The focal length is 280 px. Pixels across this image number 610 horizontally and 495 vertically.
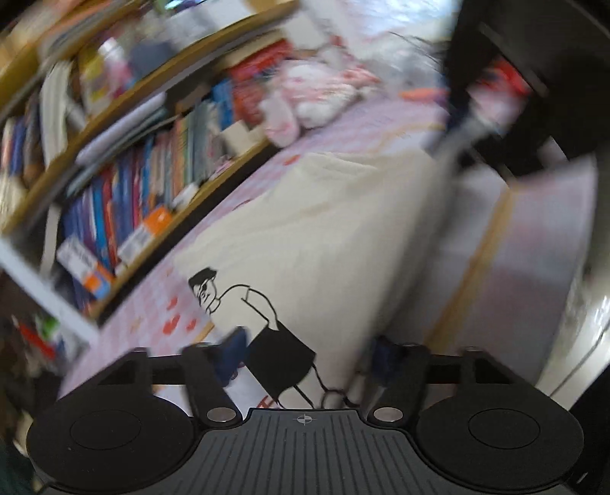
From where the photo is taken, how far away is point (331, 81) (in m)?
0.542

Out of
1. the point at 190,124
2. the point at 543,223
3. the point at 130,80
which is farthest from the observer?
the point at 190,124

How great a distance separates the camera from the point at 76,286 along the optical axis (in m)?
0.509

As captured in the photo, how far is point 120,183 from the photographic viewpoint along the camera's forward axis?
1.714ft

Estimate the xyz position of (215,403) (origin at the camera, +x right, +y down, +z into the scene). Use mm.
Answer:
(-23, 36, 63)

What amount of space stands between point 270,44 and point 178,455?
83.3 centimetres

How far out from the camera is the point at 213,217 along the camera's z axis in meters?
0.521

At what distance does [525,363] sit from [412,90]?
483 millimetres

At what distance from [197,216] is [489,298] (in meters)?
0.575

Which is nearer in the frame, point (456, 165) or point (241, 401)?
point (456, 165)

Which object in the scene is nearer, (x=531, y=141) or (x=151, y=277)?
(x=531, y=141)

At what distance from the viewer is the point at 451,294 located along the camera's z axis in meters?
0.154

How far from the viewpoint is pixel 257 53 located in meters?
0.586

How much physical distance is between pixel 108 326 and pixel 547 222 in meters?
0.692

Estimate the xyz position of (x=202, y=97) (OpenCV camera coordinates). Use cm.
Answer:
(-26.5, -41.9, 60.5)

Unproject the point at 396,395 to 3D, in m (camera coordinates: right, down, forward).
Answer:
(0.023, 0.035, 0.065)

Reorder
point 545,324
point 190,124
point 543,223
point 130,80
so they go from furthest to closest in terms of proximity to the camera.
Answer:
point 190,124 → point 130,80 → point 543,223 → point 545,324

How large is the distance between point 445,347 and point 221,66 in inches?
29.95

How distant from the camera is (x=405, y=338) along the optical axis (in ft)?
0.503

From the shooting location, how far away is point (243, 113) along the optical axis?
0.614 metres

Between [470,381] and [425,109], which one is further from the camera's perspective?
[425,109]

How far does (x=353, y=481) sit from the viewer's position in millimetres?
39

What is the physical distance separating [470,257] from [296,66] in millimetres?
573
